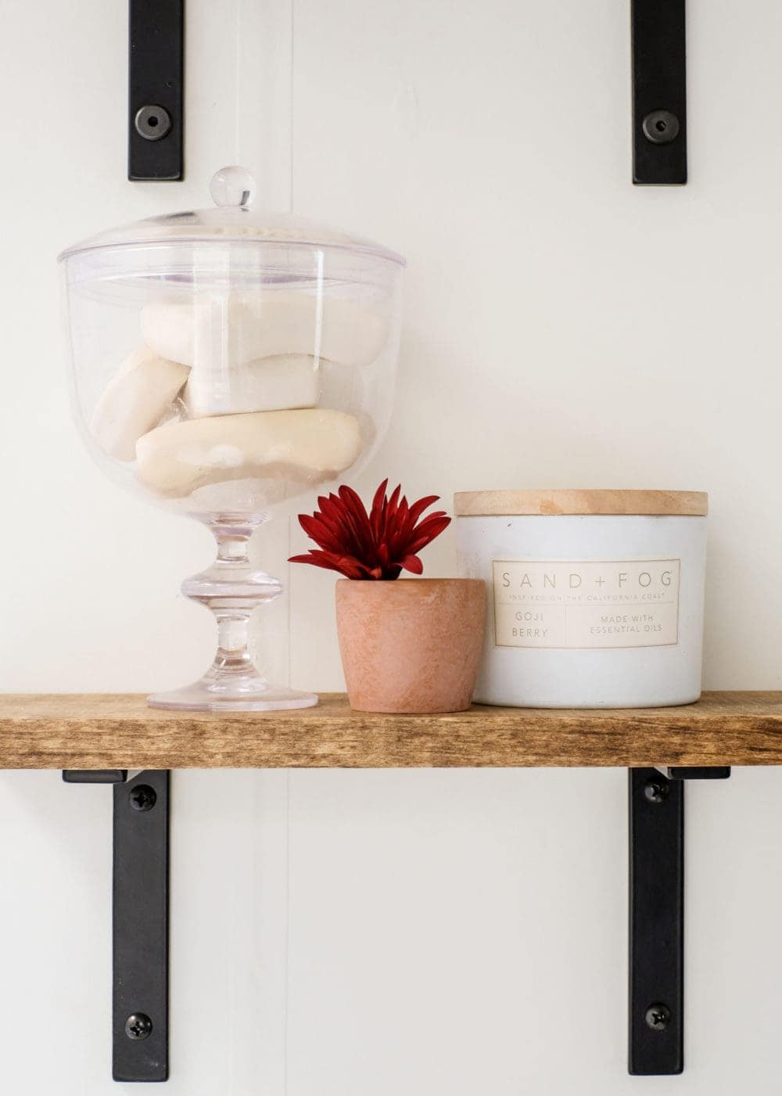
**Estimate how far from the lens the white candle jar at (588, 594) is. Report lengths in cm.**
74.8 cm

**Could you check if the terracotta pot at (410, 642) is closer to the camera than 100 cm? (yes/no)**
yes

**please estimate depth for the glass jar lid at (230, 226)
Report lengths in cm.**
73.7 cm

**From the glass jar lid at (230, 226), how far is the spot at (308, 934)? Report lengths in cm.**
34.9 cm

